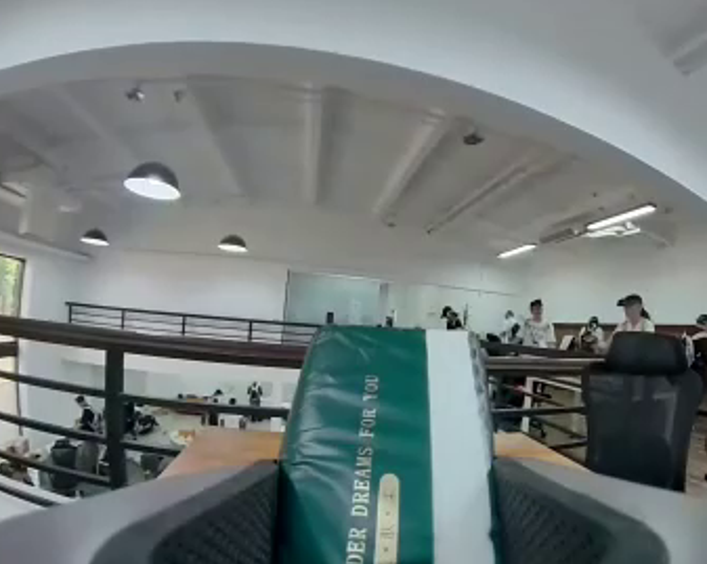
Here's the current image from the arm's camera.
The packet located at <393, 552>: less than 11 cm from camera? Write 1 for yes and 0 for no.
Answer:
1
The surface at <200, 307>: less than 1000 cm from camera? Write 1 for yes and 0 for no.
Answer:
1
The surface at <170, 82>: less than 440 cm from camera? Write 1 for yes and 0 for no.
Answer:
1
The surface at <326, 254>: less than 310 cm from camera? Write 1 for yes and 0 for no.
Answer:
0
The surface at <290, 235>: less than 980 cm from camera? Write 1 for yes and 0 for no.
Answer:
1
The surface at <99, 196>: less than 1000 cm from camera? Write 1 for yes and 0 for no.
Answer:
1
